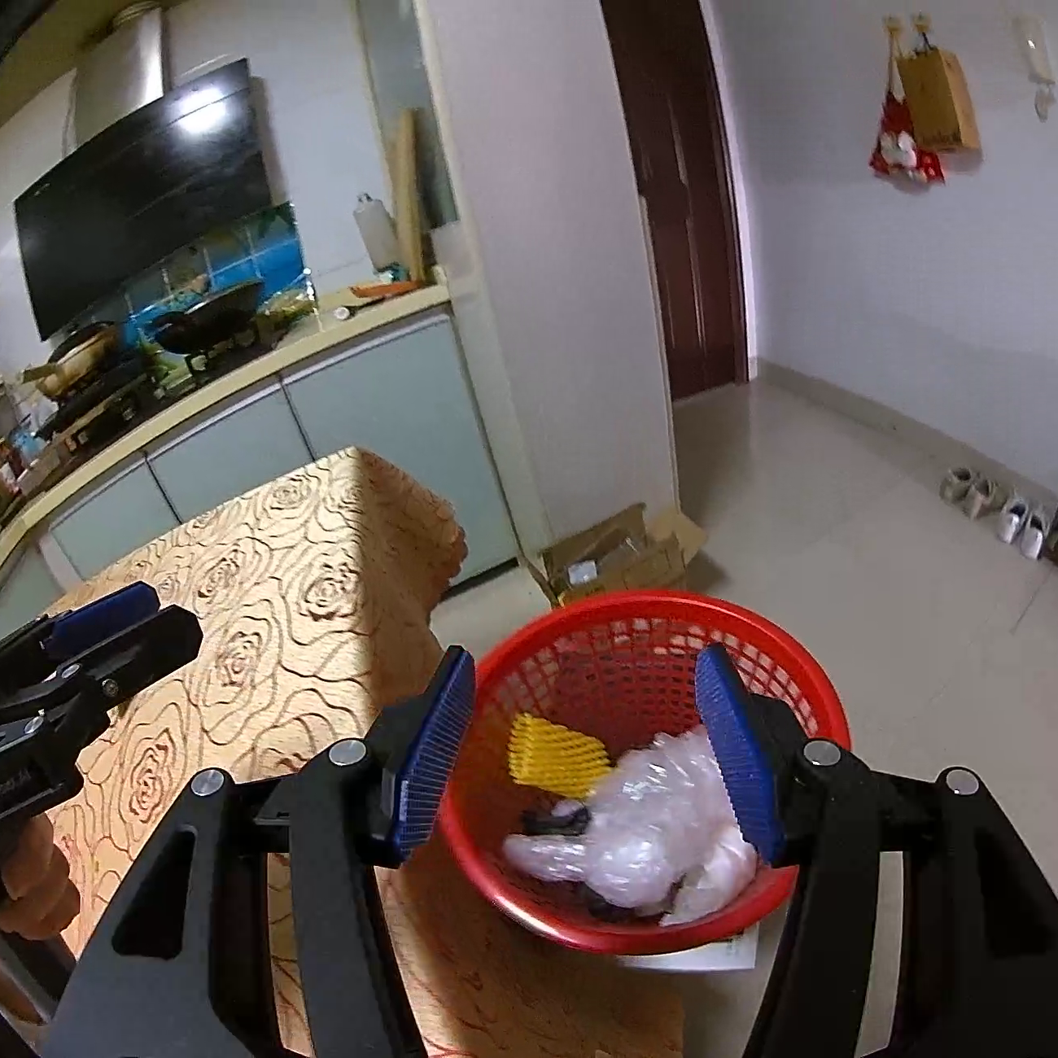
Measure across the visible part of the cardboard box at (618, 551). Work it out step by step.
Actual size ~ 33.9 cm
Endpoints: (540, 563), (706, 538)
Size in the image = sqrt((706 - 540)**2 + (563 - 538)**2) = 168 px
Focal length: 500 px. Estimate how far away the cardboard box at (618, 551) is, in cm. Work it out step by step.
Distance = focal length * actual size / size in the image = 500 * 33.9 / 168 = 100.9 cm
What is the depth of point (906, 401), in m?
1.511
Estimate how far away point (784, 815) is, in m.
0.064
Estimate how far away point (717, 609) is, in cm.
27.8
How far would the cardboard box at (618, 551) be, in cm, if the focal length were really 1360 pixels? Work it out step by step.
Distance = focal length * actual size / size in the image = 1360 * 33.9 / 168 = 274.4 cm
